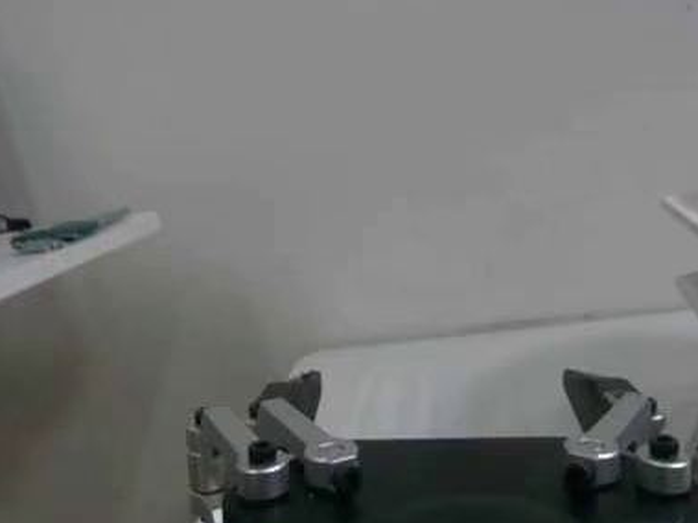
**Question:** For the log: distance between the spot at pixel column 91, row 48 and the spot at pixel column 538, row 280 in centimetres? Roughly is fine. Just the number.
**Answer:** 59

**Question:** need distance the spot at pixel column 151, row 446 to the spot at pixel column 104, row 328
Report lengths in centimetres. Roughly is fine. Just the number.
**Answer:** 18

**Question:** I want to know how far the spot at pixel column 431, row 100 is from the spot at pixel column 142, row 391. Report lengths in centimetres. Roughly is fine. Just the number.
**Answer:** 54

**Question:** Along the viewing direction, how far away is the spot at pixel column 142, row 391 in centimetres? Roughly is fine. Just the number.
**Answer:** 85

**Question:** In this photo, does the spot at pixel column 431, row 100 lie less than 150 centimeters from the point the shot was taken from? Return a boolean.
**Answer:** True

